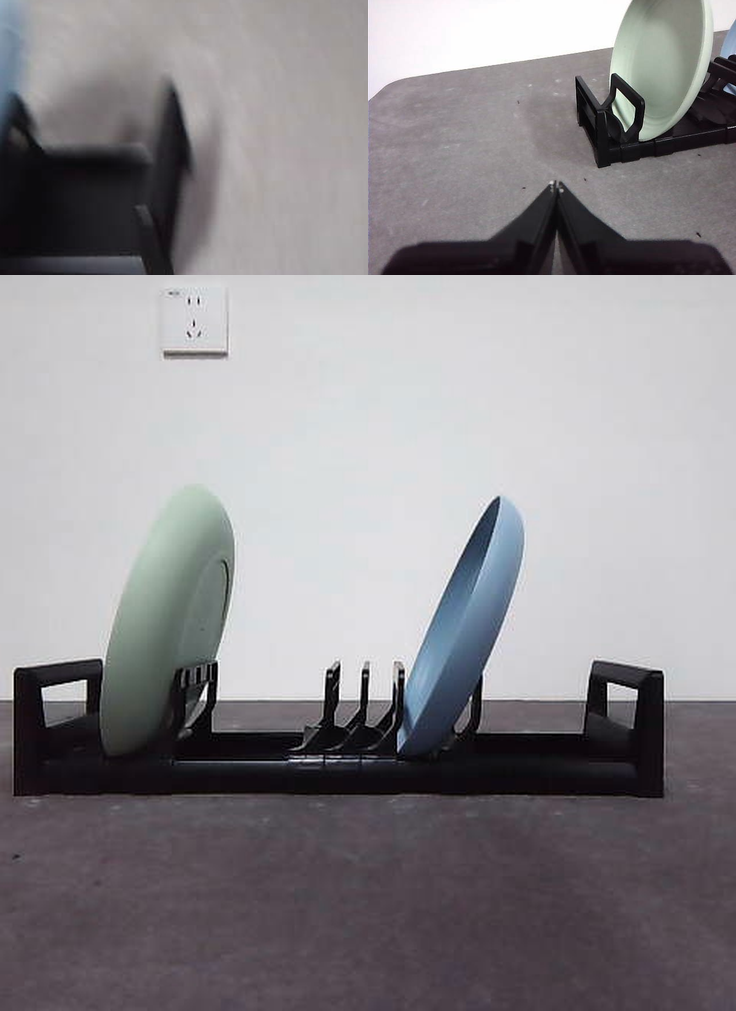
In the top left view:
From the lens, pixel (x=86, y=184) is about 47.4 centimetres away.
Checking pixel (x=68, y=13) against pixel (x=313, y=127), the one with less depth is pixel (x=313, y=127).
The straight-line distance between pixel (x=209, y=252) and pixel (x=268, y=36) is 25.0 centimetres.
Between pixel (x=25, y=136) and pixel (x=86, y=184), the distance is 5.7 centimetres.
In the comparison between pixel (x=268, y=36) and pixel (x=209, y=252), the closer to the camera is pixel (x=209, y=252).
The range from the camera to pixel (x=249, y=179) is 46.4 centimetres.
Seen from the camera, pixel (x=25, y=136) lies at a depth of 46.4 centimetres.
